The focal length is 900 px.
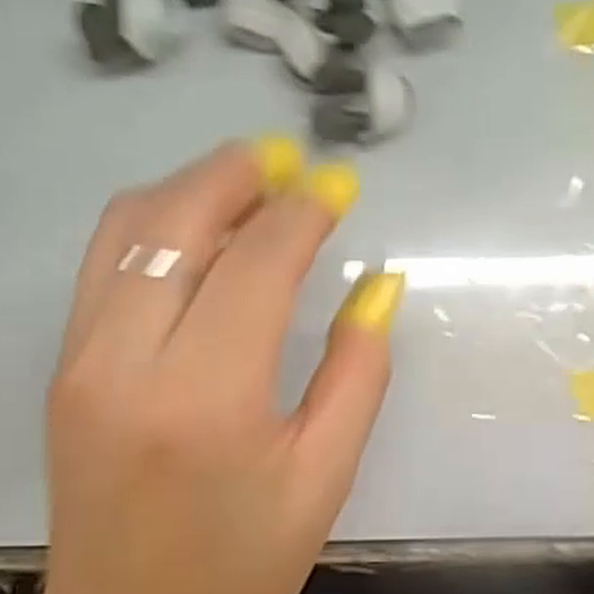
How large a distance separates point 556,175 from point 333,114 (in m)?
0.07

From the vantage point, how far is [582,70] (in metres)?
0.28

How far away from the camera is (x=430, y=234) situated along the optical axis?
28.4 cm

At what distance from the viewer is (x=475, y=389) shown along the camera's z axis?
0.28 metres

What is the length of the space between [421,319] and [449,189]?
0.141 ft

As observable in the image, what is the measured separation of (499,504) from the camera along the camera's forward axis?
0.896ft

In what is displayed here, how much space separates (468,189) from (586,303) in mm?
52

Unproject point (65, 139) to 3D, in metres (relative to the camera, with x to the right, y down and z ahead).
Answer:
(-0.088, -0.061, 0.380)

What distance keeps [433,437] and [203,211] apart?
0.12 metres

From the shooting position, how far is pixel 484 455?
27.6 cm

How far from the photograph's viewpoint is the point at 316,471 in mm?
209

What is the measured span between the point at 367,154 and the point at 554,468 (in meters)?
0.12

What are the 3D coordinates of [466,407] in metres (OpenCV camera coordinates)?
(0.053, 0.035, 0.278)

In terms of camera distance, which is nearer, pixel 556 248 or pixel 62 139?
pixel 556 248

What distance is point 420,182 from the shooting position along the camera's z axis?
0.944 ft

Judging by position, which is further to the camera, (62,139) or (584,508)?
(62,139)

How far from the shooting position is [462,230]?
28.4 cm

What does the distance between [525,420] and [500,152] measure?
8.7cm

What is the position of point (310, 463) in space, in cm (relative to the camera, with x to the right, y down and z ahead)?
(0.4, 3.8, 20.8)

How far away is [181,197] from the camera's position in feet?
0.67
